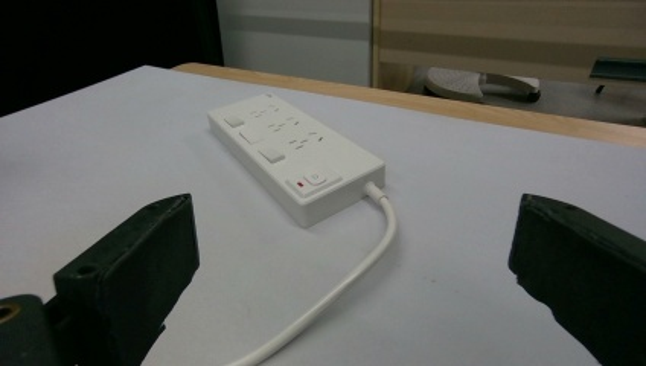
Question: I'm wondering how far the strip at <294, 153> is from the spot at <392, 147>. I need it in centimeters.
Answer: 10.7

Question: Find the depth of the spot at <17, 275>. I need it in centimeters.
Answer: 23.7

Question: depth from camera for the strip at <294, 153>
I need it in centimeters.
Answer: 30.0

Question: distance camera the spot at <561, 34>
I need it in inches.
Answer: 45.4

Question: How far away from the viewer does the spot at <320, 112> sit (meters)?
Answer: 0.422

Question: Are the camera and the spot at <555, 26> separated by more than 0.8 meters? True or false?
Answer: true

